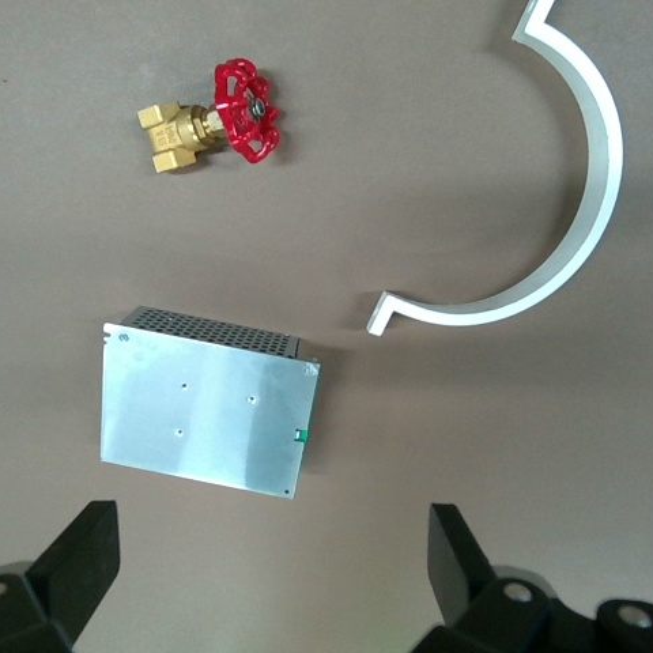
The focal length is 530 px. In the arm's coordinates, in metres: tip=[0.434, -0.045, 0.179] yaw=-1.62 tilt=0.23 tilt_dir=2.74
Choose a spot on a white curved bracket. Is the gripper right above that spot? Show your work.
White curved bracket: pixel (533, 33)
Going straight down, the gripper lands at: (309, 358)
Gap right in the image: about 0.112 m
Gap up in the image: about 0.168 m
Image right, in the arm's axes = (cos(yaw), sin(yaw)) = (cos(-1.62), sin(-1.62)) = (-0.049, -0.999)
Image up, in the arm's axes = (-sin(yaw), cos(yaw)) = (0.999, -0.049)
Move = gap right * image right + gap up * image up = 0.112 * (-0.049, -0.999) + 0.168 * (0.999, -0.049) = (0.162, -0.120) m
Goal = tip + move = (0.434, -0.045) + (0.162, -0.120) = (0.596, -0.165) m
Length of the move = sqrt(0.162^2 + (-0.120)^2) = 0.202 m
Lined up (within 0.02 m)? 0.202 >= 0.02, so no
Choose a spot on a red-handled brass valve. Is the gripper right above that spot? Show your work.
Red-handled brass valve: pixel (240, 119)
Going straight down, the gripper lands at: (309, 358)
Gap right in the image: about -0.030 m
Gap up in the image: about 0.131 m
Image right, in the arm's axes = (cos(yaw), sin(yaw)) = (cos(-1.62), sin(-1.62)) = (-0.049, -0.999)
Image up, in the arm's axes = (-sin(yaw), cos(yaw)) = (0.999, -0.049)
Move = gap right * image right + gap up * image up = -0.030 * (-0.049, -0.999) + 0.131 * (0.999, -0.049) = (0.132, 0.024) m
Goal = tip + move = (0.434, -0.045) + (0.132, 0.024) = (0.566, -0.021) m
Length of the move = sqrt(0.132^2 + 0.024^2) = 0.134 m
Lined up (within 0.02 m)? 0.134 >= 0.02, so no
